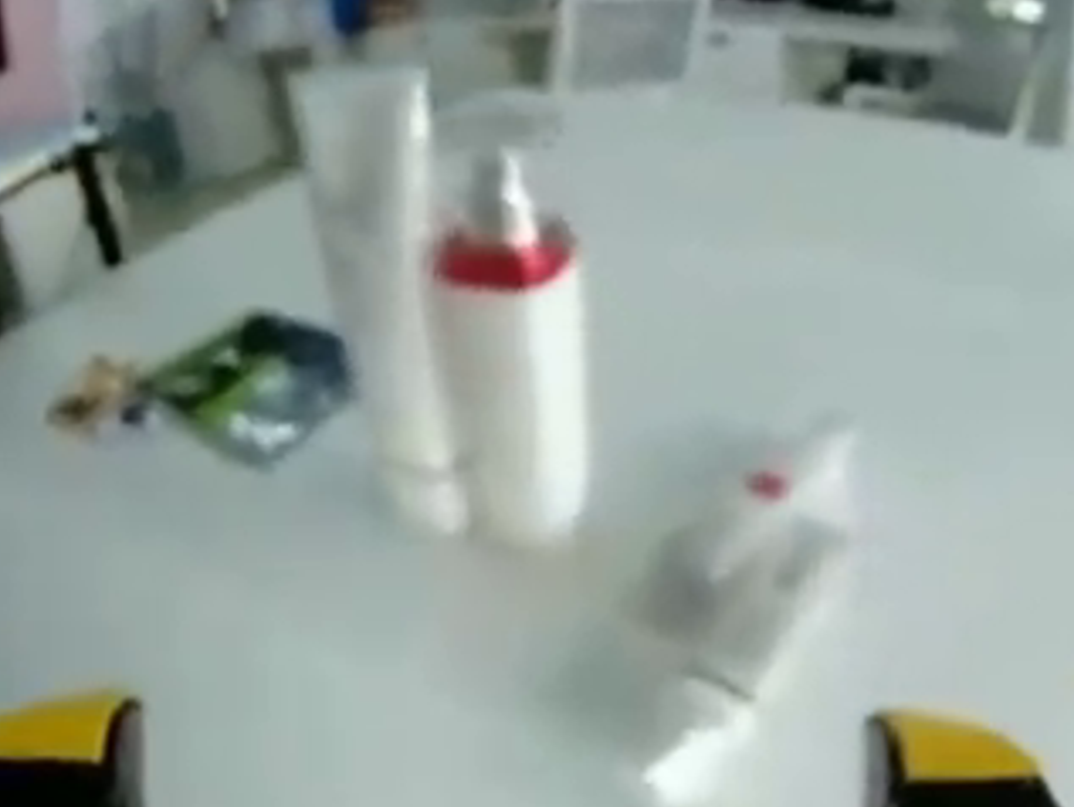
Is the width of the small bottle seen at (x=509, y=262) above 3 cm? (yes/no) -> Yes.
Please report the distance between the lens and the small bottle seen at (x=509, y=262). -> Around 21.8 cm.
